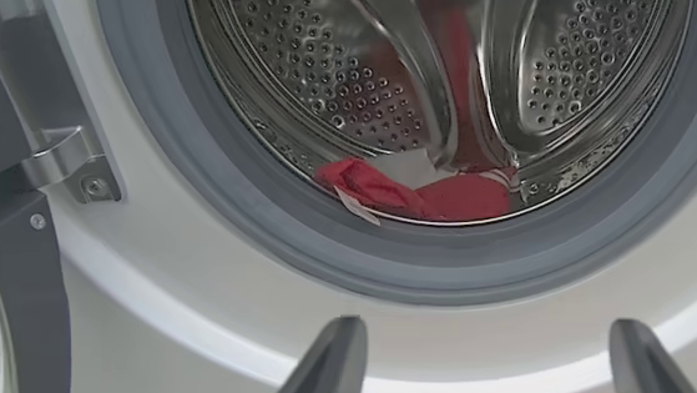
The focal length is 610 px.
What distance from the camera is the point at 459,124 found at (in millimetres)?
380

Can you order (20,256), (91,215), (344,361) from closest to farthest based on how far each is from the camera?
(344,361), (20,256), (91,215)

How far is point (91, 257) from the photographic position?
1.210ft

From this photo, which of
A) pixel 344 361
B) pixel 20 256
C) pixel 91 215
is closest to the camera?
pixel 344 361

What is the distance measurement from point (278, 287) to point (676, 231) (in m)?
0.239

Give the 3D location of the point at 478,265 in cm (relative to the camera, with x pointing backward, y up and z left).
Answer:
(-35.6, -4.0, -7.7)

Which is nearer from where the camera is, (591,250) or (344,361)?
(344,361)

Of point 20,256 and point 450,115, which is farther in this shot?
point 450,115

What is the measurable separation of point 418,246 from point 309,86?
11.2 centimetres

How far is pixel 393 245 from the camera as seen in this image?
37.7 centimetres

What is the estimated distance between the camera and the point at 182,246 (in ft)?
1.220

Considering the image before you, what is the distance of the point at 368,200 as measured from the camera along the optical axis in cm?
42.0

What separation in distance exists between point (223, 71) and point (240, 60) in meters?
0.011

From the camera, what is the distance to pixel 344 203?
40.2 cm

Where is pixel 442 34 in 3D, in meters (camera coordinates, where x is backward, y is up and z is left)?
(-0.355, 0.092, -0.054)

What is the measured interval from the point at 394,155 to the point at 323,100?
5.5cm

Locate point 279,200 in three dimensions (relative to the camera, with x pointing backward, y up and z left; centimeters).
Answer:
(-36.0, -0.3, 3.6)

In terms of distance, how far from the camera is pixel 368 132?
0.395m

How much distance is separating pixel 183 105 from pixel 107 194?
0.219 ft

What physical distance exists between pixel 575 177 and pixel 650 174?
0.055 m

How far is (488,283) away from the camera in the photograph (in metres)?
0.355

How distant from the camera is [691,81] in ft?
0.979
